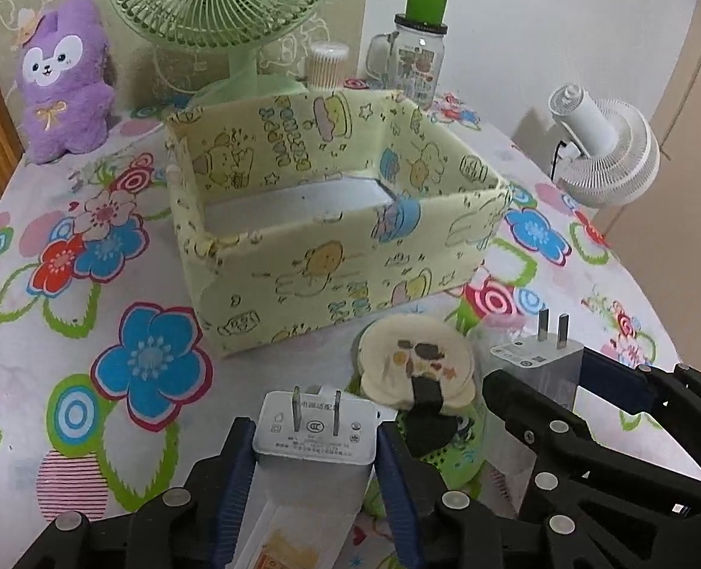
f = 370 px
If you stretched a string from pixel (x=579, y=349) straight to pixel (x=566, y=295), how long would it be? Answer in a sentence.
Answer:
As the crow flies, pixel (x=579, y=349) to pixel (x=566, y=295) is 18.7 cm.
Which is nearer in depth, pixel (x=271, y=320) or pixel (x=579, y=349)? Answer in a sentence.
Answer:
Pixel (x=271, y=320) and pixel (x=579, y=349) differ in depth, and the closer of them is pixel (x=579, y=349).
Are the camera and pixel (x=376, y=455) separated by more than 20 cm? (yes/no)
Answer:
no
Work out which of pixel (x=156, y=452) and pixel (x=96, y=358) is closer to the camera. Answer in a sentence.
Answer:
Comparing how far pixel (x=156, y=452) and pixel (x=96, y=358) are from the camera, the nearer is pixel (x=156, y=452).
Pixel (x=566, y=295) vs pixel (x=372, y=353): is the first one nearer the camera? (yes/no)
Answer:
no
Next, the distance between pixel (x=156, y=452) and pixel (x=96, y=358). Answer in a sentence.
Answer:
Between pixel (x=156, y=452) and pixel (x=96, y=358), the distance is 8.4 cm.
Next, the distance between pixel (x=376, y=455) and pixel (x=372, y=353). Answer in a sentence.
Answer:
Pixel (x=376, y=455) and pixel (x=372, y=353) sit about 11.5 cm from each other.
